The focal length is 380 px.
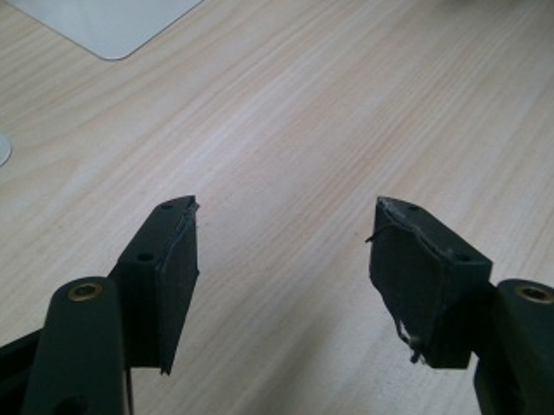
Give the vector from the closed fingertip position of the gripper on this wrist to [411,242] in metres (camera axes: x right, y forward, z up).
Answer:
(0.027, -0.029, 0.000)

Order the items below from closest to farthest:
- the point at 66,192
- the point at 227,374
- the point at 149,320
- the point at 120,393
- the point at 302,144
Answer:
the point at 120,393 < the point at 149,320 < the point at 227,374 < the point at 66,192 < the point at 302,144

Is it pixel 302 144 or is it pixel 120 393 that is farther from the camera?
pixel 302 144

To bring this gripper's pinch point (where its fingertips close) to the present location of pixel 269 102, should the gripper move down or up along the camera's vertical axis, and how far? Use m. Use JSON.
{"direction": "up", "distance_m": 0.056}

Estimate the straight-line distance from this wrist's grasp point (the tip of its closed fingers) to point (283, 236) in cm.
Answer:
2.9

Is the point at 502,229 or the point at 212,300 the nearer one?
the point at 212,300

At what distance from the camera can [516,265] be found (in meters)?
0.146

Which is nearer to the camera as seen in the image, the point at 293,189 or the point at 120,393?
the point at 120,393

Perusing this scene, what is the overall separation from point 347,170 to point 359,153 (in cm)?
1.1

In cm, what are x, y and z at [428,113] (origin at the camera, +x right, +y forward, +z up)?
(7.1, 18.0, 4.4)

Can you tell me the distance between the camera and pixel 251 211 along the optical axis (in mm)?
146

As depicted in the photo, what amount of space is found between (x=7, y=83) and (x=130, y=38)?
0.201 ft

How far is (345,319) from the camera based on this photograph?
12.9 cm

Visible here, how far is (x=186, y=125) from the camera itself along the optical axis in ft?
0.536

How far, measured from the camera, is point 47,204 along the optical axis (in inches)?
5.46

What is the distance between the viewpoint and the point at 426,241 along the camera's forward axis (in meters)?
0.080

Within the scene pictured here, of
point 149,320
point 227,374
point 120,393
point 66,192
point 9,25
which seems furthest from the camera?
point 9,25

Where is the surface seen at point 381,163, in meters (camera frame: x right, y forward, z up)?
(0.044, 0.163, 0.019)

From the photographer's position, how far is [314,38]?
19.9cm

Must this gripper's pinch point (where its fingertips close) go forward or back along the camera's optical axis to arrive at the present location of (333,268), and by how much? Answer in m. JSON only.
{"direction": "forward", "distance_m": 0.024}

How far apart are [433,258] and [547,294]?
2.0cm

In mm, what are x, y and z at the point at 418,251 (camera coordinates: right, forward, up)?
(30, 82, -9)

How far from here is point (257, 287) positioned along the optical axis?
132 millimetres

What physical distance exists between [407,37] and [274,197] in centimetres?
12.7

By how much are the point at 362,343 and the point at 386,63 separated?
0.140m

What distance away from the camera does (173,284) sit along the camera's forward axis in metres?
0.078

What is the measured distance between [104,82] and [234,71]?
62mm
